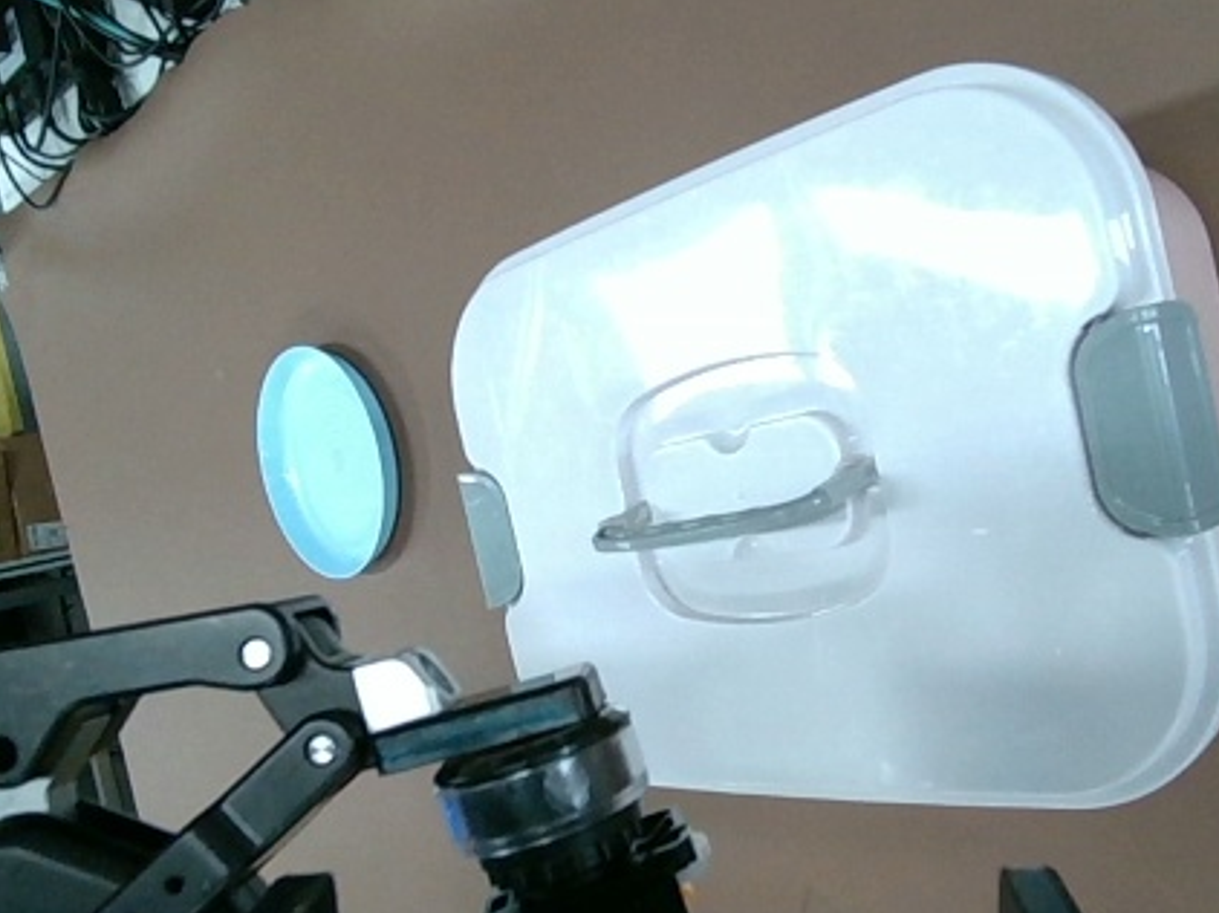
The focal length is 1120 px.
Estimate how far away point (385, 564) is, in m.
0.882
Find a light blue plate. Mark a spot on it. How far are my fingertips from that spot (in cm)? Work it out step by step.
Where the fingertips would meet: at (669, 891), depth ≈ 16.4 cm
Light blue plate: at (322, 429), depth ≈ 88.9 cm
Forward = object depth − fingertip depth = 88.9 − 16.4 = 72.5 cm
Right of the fingertips ≈ -32.5 cm
Down from the fingertips ≈ -10.4 cm
Straight-line distance = √(forward² + right² + down²) = √(72.5² + (-32.5)² + (-10.4)²) = 80.1 cm
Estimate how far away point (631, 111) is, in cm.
63.1
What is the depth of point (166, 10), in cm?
92.0
